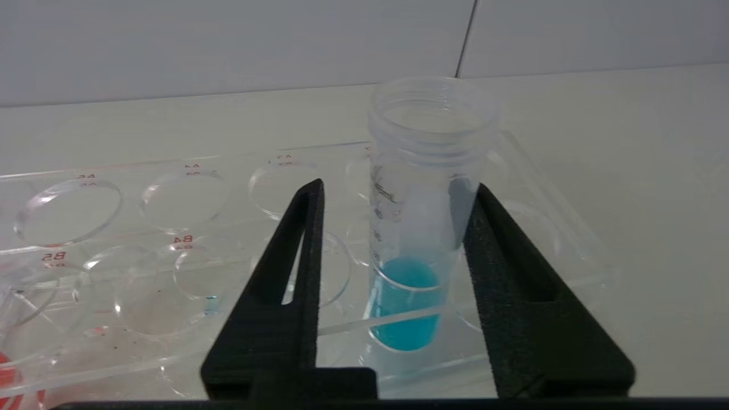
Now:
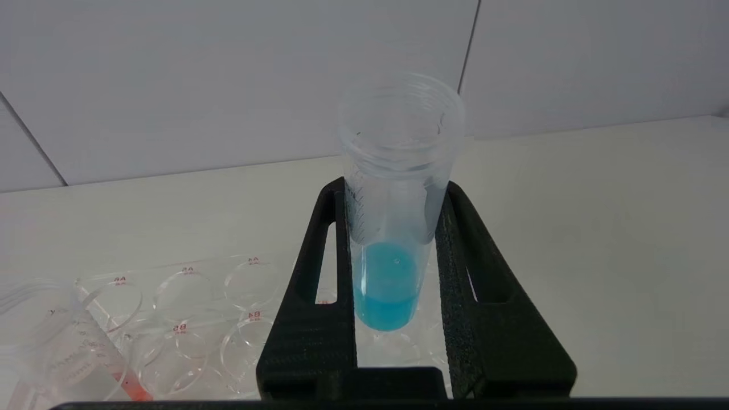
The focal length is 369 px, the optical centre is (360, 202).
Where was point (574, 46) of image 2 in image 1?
out of view
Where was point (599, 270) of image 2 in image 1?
[664, 220]
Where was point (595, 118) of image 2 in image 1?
[637, 58]
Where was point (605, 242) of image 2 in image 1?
[666, 190]
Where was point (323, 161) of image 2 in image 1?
[315, 92]
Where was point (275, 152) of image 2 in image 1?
[255, 77]
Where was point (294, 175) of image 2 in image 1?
[278, 105]
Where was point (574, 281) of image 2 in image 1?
[635, 232]
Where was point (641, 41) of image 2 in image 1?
out of view
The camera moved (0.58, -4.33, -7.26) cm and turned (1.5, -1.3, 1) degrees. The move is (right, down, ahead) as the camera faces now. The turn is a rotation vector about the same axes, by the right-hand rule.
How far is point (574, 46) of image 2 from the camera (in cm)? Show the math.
Match in image 1: out of view, so can't triangulate
Depth by eye ≈ 37.6 cm
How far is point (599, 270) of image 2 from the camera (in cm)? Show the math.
Match in image 1: (664, 220)
Lens distortion: small
Corrected for the turn = (664, 220) rotated by (-1.5, 1.3, -1) degrees = (679, 225)
Parallax in x = 679 − 599 = 80 px
Pixels from centre = 679 − 360 = 319 px
Depth = (focal length × move right − pixels from centre × move ahead) / parallax = (369 × 0.58 − 319 × (-7.26)) / 80 = (214.02 − (-2315.94)) / 80 = 2529.96 / 80 = 31.6 cm
